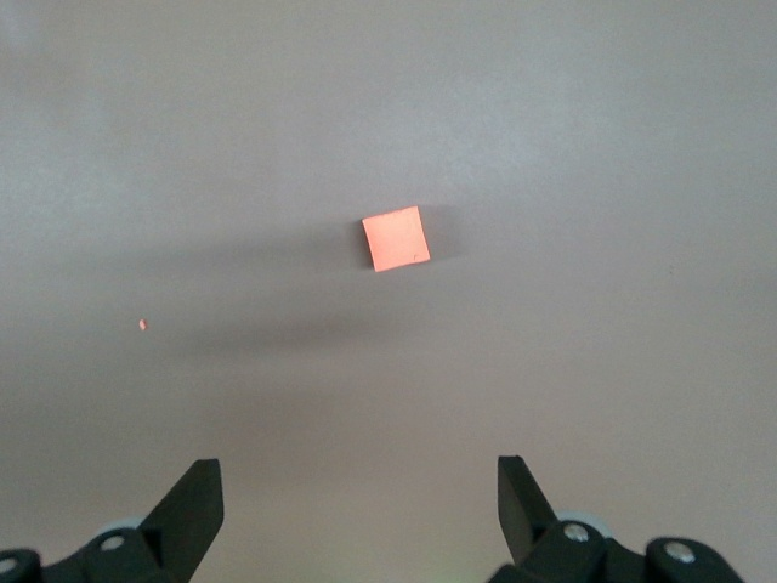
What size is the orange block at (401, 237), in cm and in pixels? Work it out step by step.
Physical span ~ 6.0 cm
Opposite edges: (369, 246), (422, 232)
Span in pixels = sqrt((422 - 369)**2 + (246 - 232)**2) = 55 px
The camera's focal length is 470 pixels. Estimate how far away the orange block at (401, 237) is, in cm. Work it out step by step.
Depth = focal length * physical span / span in pixels = 470 * 6.0 / 55 = 51.3 cm
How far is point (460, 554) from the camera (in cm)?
67.3
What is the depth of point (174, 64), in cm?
53.8
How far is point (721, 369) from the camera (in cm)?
60.3
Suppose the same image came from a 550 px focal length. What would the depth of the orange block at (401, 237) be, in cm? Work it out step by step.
Depth = focal length * physical span / span in pixels = 550 * 6.0 / 55 = 60.0 cm
